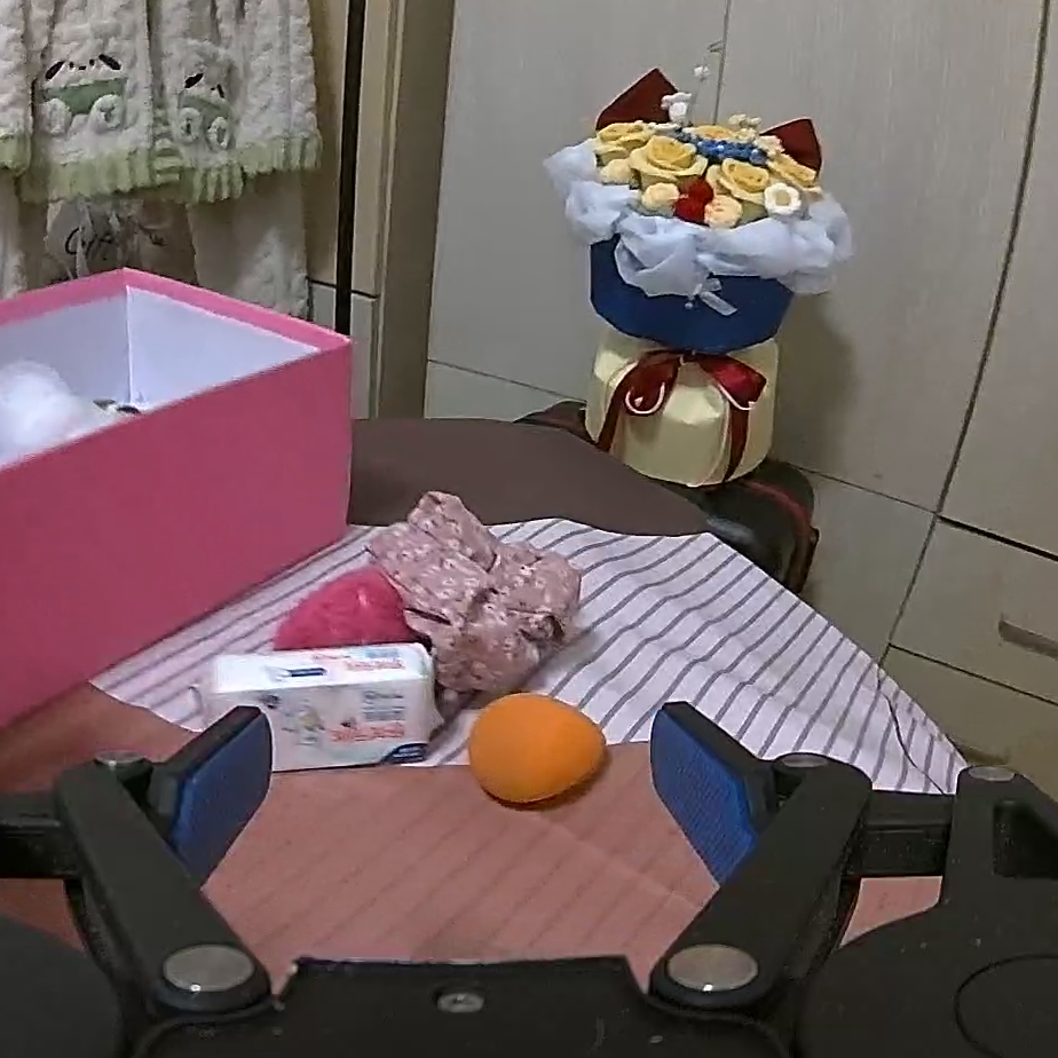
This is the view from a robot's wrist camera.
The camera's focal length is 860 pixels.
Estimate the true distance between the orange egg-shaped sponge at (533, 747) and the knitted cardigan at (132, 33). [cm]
Around 105.9 centimeters
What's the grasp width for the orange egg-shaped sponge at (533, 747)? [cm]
Around 5.0 centimeters
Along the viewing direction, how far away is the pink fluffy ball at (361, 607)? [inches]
Around 12.7 inches
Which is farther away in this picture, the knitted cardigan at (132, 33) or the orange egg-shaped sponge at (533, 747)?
The knitted cardigan
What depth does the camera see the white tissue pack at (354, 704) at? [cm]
Around 30.0 centimeters
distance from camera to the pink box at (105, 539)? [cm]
Around 32.0 centimeters
